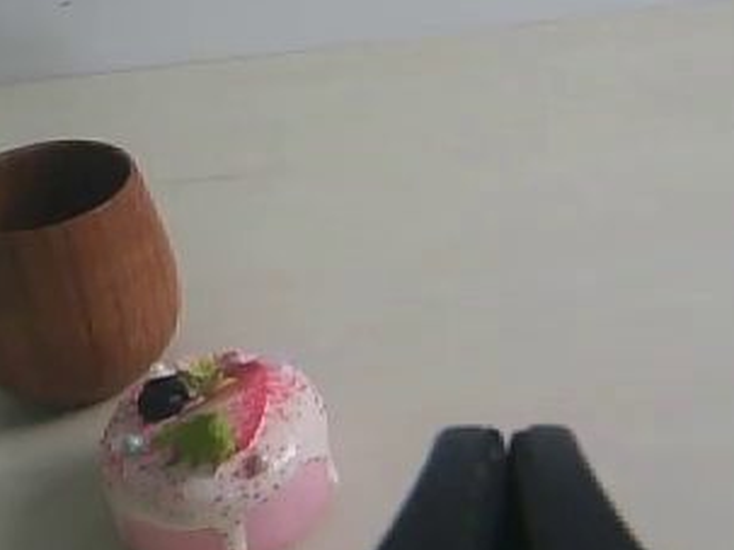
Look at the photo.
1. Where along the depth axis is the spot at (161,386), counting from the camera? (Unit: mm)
~371mm.
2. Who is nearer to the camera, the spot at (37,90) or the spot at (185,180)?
The spot at (185,180).
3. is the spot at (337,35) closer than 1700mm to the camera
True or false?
True.
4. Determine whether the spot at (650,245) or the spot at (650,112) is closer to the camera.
The spot at (650,245).
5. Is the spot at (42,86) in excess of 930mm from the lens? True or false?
False.
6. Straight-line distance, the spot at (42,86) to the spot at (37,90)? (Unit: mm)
~7mm.
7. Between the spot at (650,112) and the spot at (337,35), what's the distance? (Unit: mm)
~199mm.
